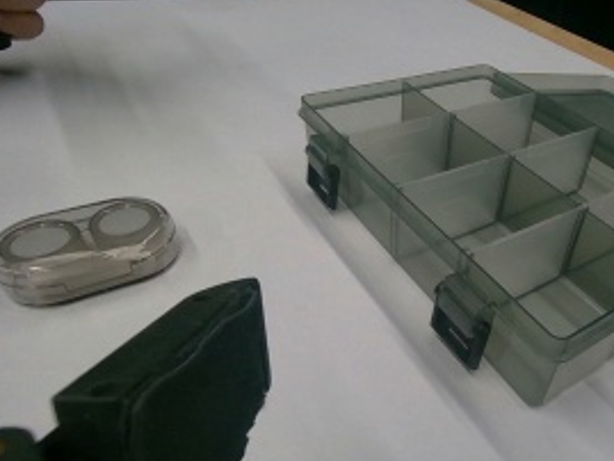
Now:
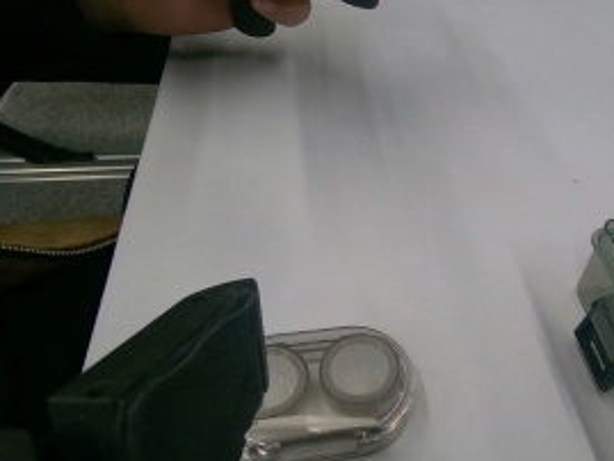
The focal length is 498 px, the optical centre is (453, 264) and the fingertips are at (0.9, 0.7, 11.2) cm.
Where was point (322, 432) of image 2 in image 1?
[92, 261]
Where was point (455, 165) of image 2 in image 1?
[204, 114]
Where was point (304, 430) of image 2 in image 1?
[74, 260]
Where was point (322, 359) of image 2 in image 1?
[90, 222]
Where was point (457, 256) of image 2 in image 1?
[211, 165]
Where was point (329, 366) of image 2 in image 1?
[97, 225]
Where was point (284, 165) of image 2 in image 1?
[44, 137]
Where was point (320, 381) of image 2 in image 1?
[90, 236]
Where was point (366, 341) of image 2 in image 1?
[129, 206]
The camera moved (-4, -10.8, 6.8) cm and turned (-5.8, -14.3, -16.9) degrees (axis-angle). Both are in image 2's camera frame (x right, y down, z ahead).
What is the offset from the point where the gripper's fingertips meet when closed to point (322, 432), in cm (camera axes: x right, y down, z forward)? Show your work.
In image 1: (92, 261)
Lens distortion: small
Without the rotation = (92, 261) rotated by (5.8, 14.3, 16.9) degrees = (271, 138)
Shift in y = 138 - 432 = -294 px
Pixels from centre = 138 - 264 = -126 px
Depth = (focal length * move down - pixels from centre * move ahead) / shift = (498 * (-10.8) - (-126) * 6.8) / (-294) = (-5378.4 - (-856.8)) / (-294) = -4521.6 / (-294) = 15.4 cm
Right of the camera = (x - centre x) * depth / focal length = (322 - 453) * 15.4 / 498 = -4.1 cm
Down from the camera = (y - centre y) * depth / focal length = (432 - 264) * 15.4 / 498 = 5.2 cm
From the fingertips = (right, down, depth) - fingertips = (-4.1, 5.2, 15.4) - (0.9, 0.7, 11.2) = (-5.0, 4.5, 4.2) cm
Between the fingers? no
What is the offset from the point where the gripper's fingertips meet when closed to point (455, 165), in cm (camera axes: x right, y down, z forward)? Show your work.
In image 1: (204, 114)
Lens distortion: small
Without the rotation = (204, 114) rotated by (5.8, 14.3, 16.9) degrees = (394, 25)
Shift in y = 25 - 165 = -140 px
Pixels from centre = 25 - 264 = -239 px
Depth = (focal length * move down - pixels from centre * move ahead) / shift = (498 * (-10.8) - (-239) * 6.8) / (-140) = (-5378.4 - (-1625.2)) / (-140) = -3753.2 / (-140) = 26.8 cm
Right of the camera = (x - centre x) * depth / focal length = (455 - 453) * 26.8 / 498 = 0.1 cm
Down from the camera = (y - centre y) * depth / focal length = (165 - 264) * 26.8 / 498 = -5.3 cm
From the fingertips = (right, down, depth) - fingertips = (0.1, -5.3, 26.8) - (0.9, 0.7, 11.2) = (-0.8, -6.0, 15.6) cm
Between the fingers? no
